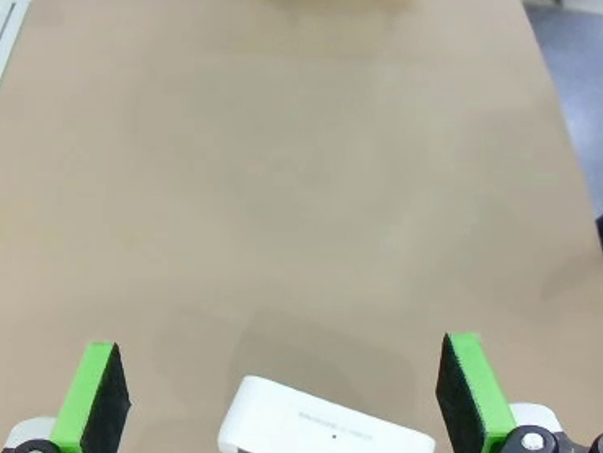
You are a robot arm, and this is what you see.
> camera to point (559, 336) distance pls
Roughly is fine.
about 47 cm
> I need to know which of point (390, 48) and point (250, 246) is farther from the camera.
point (390, 48)
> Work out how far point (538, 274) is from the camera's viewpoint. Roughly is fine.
about 50 cm
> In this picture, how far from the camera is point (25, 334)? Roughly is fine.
about 44 cm
